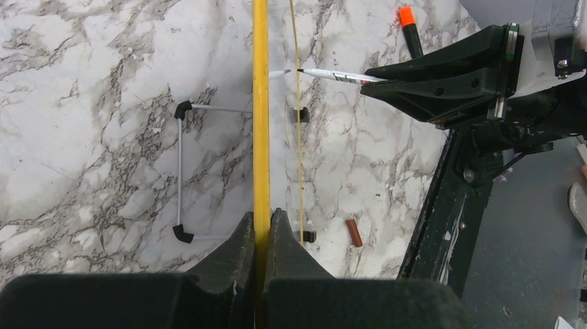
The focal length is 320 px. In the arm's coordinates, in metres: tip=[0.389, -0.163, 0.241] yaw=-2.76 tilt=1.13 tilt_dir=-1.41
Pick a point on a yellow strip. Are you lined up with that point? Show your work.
Yellow strip: at (261, 38)
Where the gripper would land if it went straight down: (186, 234)
Gap right in the image ≈ -0.017 m, ignoring height (the point only appears right of the landing spot because of the viewpoint)
Gap up in the image ≈ 0.068 m
Image right, in the arm's axes = (cos(yaw), sin(yaw)) = (cos(-2.76), sin(-2.76)) = (-0.928, -0.372)
Image up, in the arm's axes = (-sin(yaw), cos(yaw)) = (0.372, -0.928)
Move = gap right * image right + gap up * image up = -0.017 * (-0.928, -0.372) + 0.068 * (0.372, -0.928) = (0.041, -0.057) m
Target = tip + move = (0.389, -0.163) + (0.041, -0.057) = (0.430, -0.220) m
Distance to move = sqrt(0.041^2 + (-0.057)^2) = 0.070 m
Lined up (within 0.02 m)? 0.070 >= 0.02, so no
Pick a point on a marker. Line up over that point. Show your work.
Marker: at (360, 79)
Where the gripper would land if it went straight down: (186, 234)
Gap right in the image ≈ 0.148 m
Gap up in the image ≈ 0.157 m
Image right, in the arm's axes = (cos(yaw), sin(yaw)) = (cos(-2.76), sin(-2.76)) = (-0.928, -0.372)
Image up, in the arm's axes = (-sin(yaw), cos(yaw)) = (0.372, -0.928)
Move = gap right * image right + gap up * image up = 0.148 * (-0.928, -0.372) + 0.157 * (0.372, -0.928) = (-0.079, -0.201) m
Target = tip + move = (0.389, -0.163) + (-0.079, -0.201) = (0.310, -0.364) m
Distance to move = sqrt((-0.079)^2 + (-0.201)^2) = 0.216 m
Already lined up (within 0.02 m)? 0.216 >= 0.02, so no
